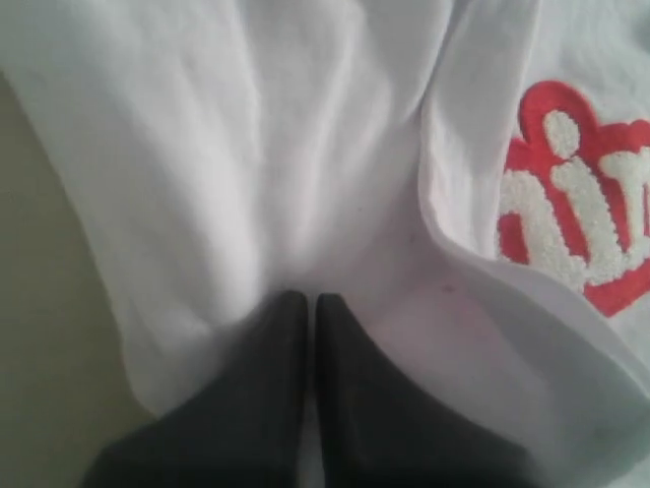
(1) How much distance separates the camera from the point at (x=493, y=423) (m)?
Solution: 0.147m.
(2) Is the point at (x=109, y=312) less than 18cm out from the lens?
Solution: Yes.
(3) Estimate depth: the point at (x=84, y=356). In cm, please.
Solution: 10.6cm.
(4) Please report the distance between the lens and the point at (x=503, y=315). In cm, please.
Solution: 14.8cm.
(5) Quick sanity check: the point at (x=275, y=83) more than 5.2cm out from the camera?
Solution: Yes.
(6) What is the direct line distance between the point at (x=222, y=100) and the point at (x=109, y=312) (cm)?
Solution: 5.6cm.
